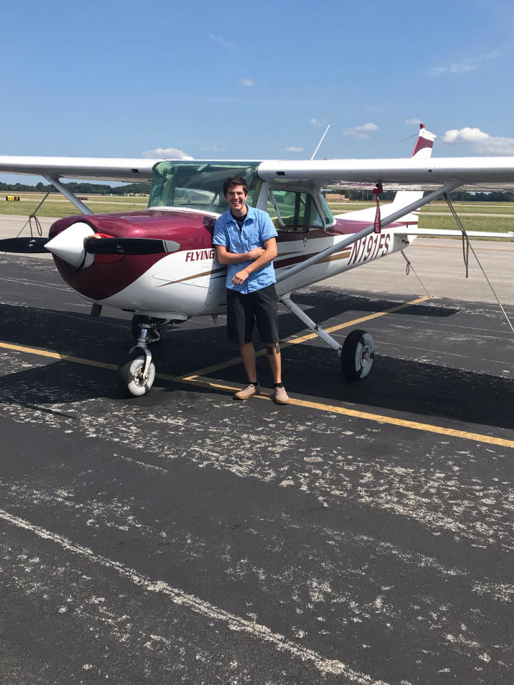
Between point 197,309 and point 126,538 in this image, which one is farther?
point 197,309

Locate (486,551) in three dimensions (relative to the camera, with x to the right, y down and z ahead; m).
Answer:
(1.24, 1.13, 3.41)

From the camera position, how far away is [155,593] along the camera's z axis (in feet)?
10.0

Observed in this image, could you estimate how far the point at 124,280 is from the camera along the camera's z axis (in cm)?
528

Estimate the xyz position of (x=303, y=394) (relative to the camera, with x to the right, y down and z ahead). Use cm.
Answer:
(46, 51, 626)

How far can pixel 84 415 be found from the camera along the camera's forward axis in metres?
5.55

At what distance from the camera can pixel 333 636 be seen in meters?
2.75

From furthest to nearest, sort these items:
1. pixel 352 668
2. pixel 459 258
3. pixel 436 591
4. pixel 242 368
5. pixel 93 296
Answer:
pixel 459 258, pixel 242 368, pixel 93 296, pixel 436 591, pixel 352 668

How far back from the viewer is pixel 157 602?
2985 millimetres

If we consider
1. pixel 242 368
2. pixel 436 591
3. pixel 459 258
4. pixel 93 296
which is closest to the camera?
pixel 436 591

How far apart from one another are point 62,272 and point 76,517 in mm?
2382

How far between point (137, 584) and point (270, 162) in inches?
181

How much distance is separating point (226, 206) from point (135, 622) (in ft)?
14.0

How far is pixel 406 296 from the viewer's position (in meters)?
12.6

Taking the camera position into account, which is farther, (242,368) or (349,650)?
(242,368)

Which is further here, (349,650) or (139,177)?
(139,177)

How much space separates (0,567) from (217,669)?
1.35 metres

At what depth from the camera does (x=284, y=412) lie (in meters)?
5.70

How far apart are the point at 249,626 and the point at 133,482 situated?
1.65 m

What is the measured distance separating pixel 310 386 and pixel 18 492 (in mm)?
3238

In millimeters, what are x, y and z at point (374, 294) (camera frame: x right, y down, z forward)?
(2435, -1006, 12897)

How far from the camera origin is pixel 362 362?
675cm

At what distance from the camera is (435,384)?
6590 mm
